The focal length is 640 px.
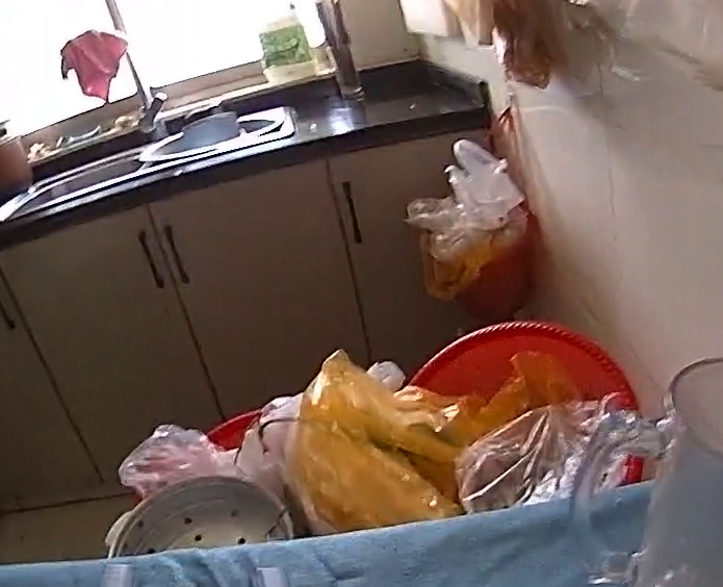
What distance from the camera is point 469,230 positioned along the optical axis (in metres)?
1.07

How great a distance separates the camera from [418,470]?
2.322 ft

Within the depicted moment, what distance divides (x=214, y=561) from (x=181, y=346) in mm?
1020

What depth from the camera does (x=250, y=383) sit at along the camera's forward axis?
4.702 feet

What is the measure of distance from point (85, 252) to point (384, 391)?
0.80 m

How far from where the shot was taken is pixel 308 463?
70.1cm

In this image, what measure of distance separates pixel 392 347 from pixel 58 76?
1245 millimetres

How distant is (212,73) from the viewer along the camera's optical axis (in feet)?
5.65

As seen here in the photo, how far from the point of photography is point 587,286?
3.035 ft

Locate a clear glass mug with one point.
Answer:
(709, 522)

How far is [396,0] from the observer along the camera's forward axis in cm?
154.6

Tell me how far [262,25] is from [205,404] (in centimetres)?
103.5

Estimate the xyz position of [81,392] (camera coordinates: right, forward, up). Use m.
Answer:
(-0.658, 1.392, -0.227)

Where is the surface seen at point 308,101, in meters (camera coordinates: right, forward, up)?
(-0.116, 1.622, 0.503)

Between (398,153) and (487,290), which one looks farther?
(398,153)

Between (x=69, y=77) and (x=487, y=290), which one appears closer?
(x=487, y=290)

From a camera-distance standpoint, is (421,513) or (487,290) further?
(487,290)

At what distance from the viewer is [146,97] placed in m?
1.54
